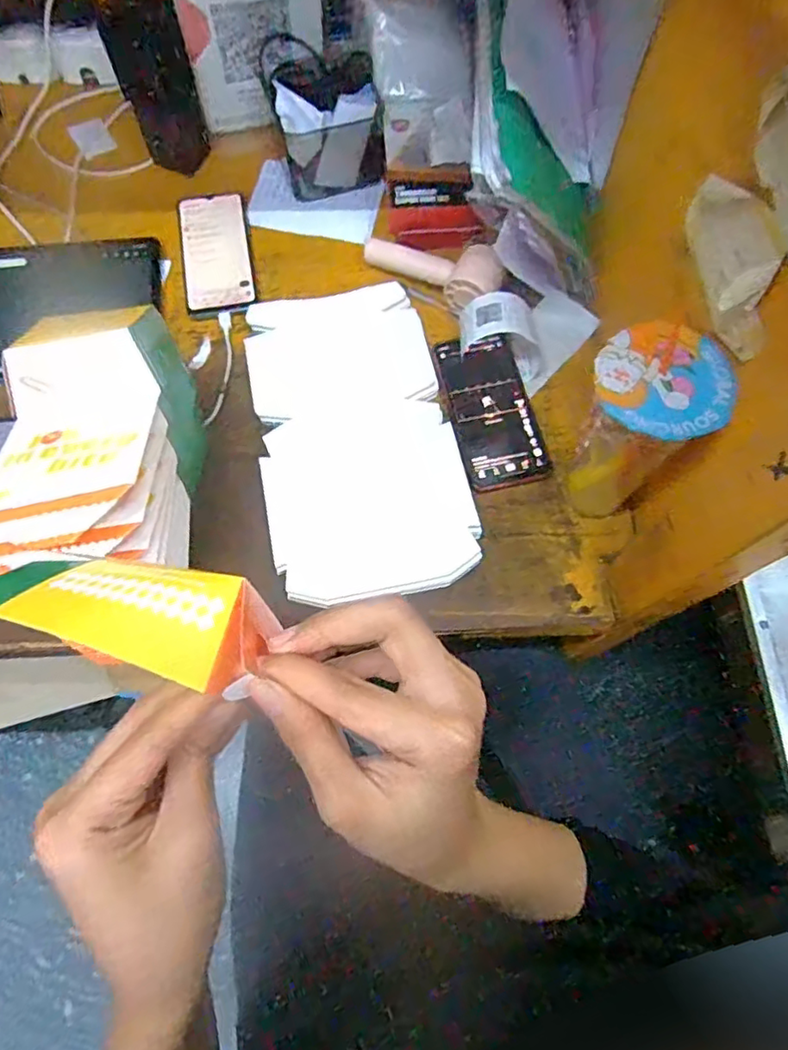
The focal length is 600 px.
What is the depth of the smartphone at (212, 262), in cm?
64.6
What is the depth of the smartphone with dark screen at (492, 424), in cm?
57.9
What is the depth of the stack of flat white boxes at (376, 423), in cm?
57.0
